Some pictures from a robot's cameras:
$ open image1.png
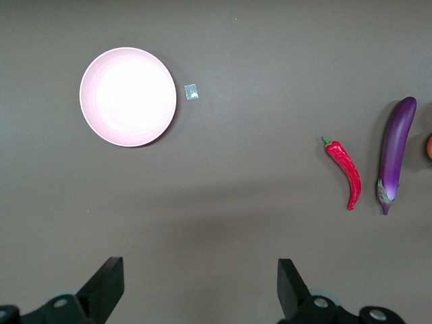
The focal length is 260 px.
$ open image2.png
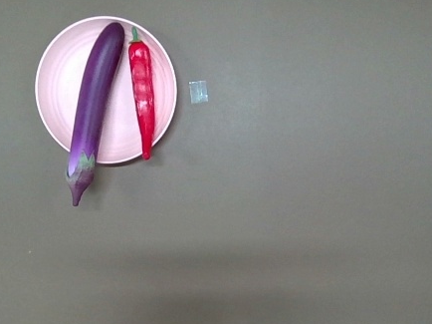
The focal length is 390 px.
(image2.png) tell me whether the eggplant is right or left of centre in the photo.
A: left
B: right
A
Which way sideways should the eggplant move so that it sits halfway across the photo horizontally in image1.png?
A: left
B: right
A
